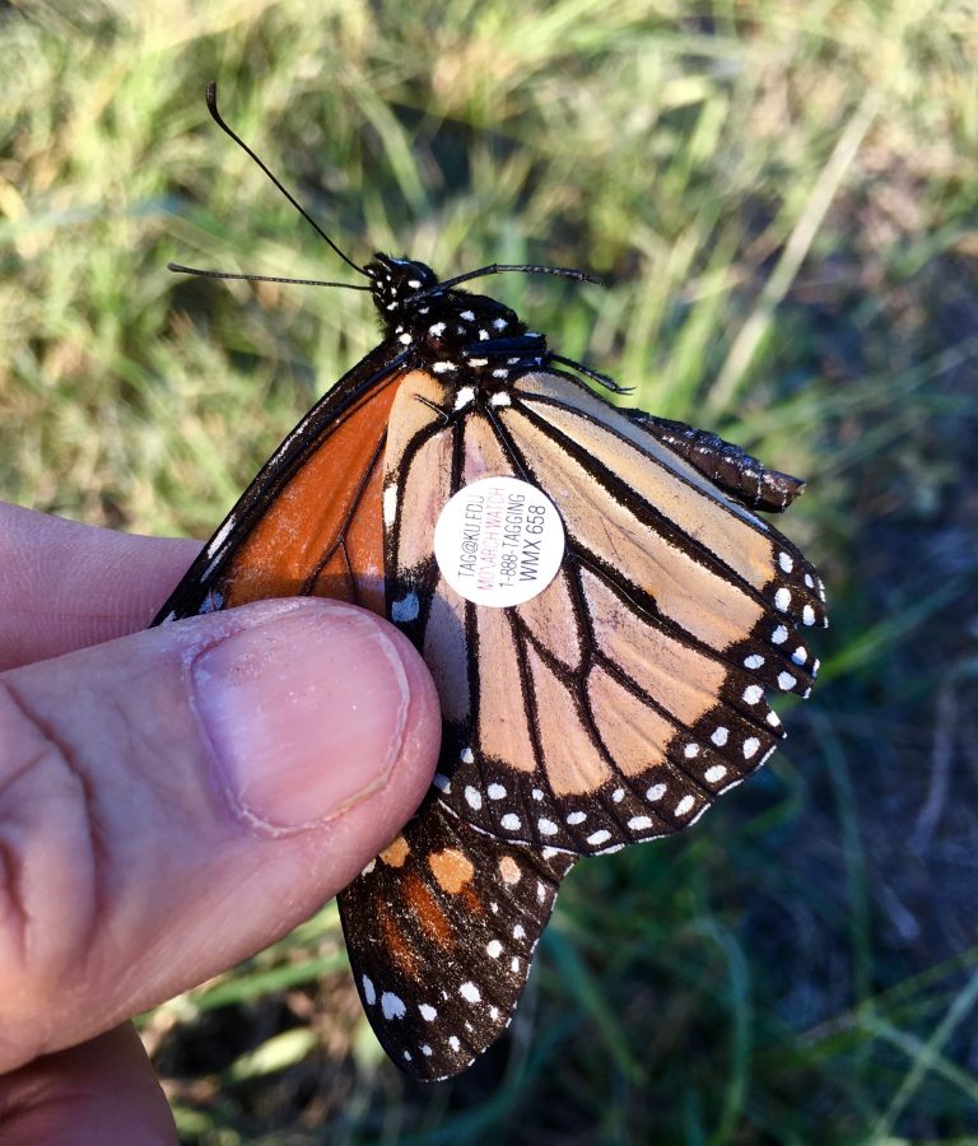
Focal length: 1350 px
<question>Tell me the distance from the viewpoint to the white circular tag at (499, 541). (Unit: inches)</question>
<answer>~3.7 in</answer>
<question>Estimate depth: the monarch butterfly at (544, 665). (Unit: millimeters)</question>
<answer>~95 mm</answer>
